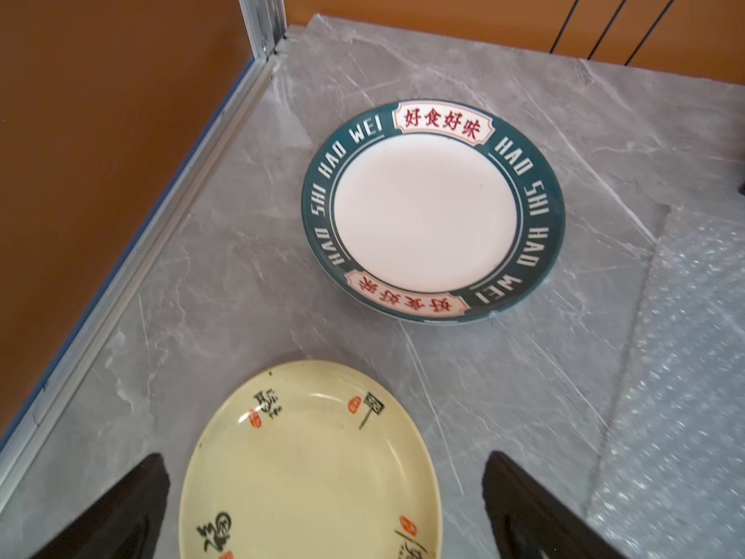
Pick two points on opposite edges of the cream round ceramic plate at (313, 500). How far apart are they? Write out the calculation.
Actual span ≈ 14.7 cm
Edges: (187, 471), (433, 471)
Span in the image = 433 − 187 = 246 px
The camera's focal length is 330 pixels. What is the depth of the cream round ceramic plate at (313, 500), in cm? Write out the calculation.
Depth = focal length × actual span ÷ span in the image = 330 × 14.7 ÷ 246 = 19.7 cm
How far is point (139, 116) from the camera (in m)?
0.29
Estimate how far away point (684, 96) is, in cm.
30.6
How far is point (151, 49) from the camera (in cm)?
28.7
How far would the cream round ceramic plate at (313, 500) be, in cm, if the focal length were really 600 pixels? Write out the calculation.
Depth = focal length × actual span ÷ span in the image = 600 × 14.7 ÷ 246 = 35.9 cm
